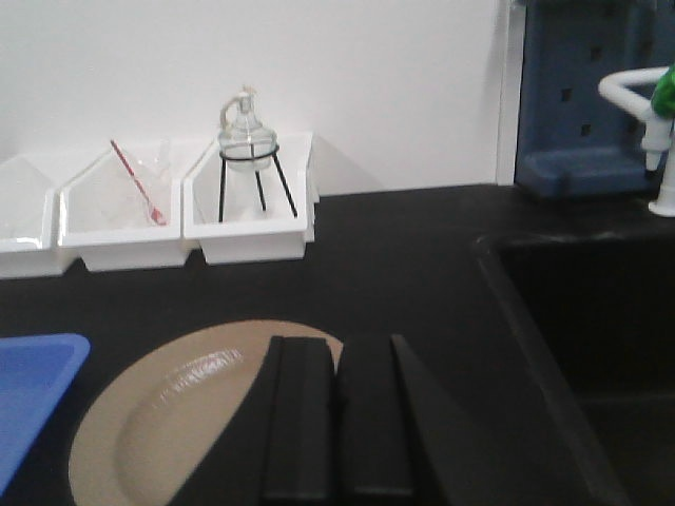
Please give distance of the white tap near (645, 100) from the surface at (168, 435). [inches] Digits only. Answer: 20.7
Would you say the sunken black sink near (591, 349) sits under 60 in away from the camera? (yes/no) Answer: yes
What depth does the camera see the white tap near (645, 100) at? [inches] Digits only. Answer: 20.1
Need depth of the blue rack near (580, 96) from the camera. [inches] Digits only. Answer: 29.3
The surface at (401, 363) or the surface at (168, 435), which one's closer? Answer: surface at (401, 363)
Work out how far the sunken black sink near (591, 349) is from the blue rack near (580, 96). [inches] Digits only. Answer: 13.9
